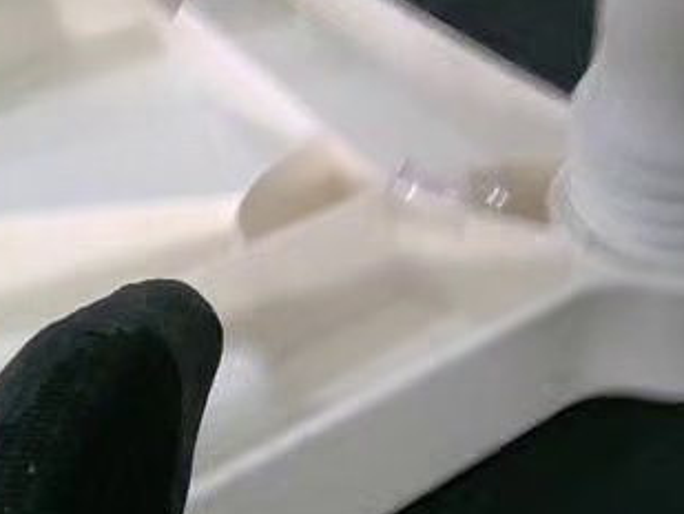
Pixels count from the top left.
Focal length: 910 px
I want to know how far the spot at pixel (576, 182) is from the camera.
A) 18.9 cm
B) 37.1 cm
A)
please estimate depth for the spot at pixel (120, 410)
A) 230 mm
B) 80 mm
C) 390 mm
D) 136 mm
B)
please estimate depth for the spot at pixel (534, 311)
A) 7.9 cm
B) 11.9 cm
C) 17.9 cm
C)
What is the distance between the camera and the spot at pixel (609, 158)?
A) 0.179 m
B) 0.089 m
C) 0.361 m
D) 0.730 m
A)
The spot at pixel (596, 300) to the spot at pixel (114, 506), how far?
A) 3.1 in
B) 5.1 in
B)
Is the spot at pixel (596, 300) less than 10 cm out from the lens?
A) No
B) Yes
A)
